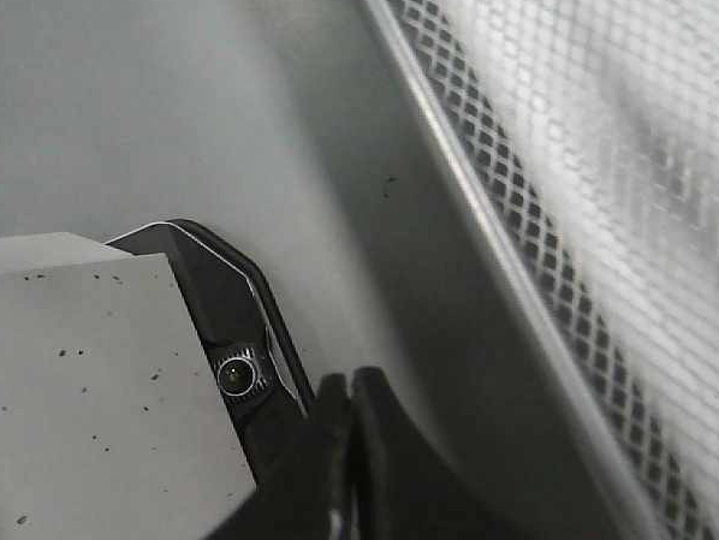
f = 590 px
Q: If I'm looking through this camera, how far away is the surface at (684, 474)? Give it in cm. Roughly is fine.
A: About 20 centimeters
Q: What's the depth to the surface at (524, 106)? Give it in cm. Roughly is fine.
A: About 21 centimeters
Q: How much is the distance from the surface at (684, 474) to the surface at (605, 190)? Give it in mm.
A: About 96 millimeters
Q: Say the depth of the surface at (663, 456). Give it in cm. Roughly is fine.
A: About 20 centimeters
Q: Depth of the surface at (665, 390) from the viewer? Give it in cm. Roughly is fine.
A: About 20 centimeters
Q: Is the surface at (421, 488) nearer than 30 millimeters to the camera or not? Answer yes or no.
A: No
